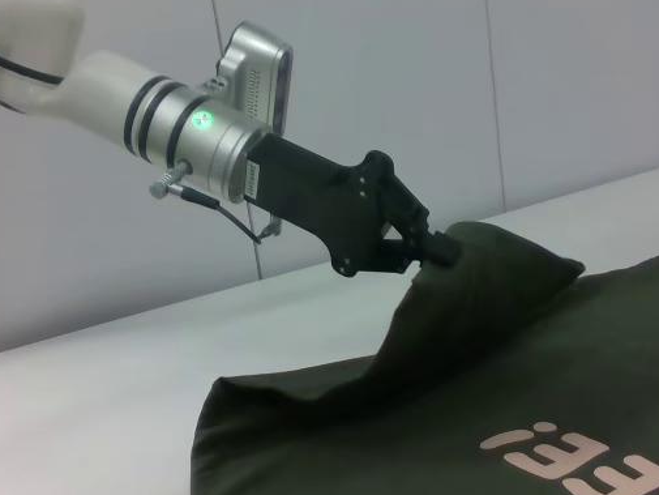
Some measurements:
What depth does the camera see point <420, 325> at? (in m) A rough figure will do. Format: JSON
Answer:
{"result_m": 0.54}
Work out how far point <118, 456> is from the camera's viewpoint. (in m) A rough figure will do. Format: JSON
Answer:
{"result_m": 0.54}
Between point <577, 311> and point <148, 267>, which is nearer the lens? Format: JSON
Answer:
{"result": "point <577, 311>"}
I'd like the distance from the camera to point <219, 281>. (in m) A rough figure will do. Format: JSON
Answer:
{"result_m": 0.95}
